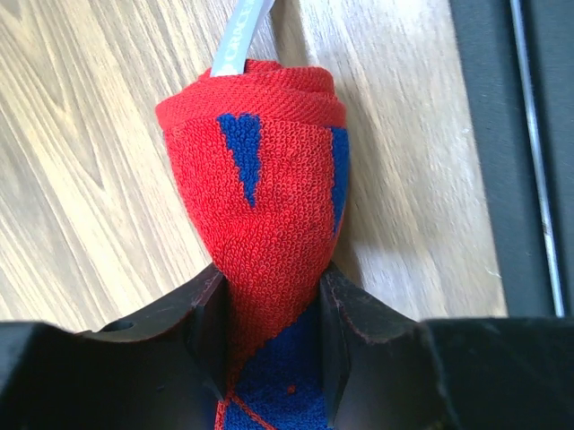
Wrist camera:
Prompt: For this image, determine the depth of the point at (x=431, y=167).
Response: 0.139 m

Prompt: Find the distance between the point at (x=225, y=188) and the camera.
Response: 0.107 m

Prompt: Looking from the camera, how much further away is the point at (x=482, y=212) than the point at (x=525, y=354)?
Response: 0.108 m

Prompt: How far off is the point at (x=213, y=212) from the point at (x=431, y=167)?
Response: 0.088 m

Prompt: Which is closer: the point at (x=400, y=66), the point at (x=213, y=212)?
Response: The point at (x=213, y=212)

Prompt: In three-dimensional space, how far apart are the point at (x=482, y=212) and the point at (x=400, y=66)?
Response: 0.066 m

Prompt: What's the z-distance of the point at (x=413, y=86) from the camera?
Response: 0.131 m

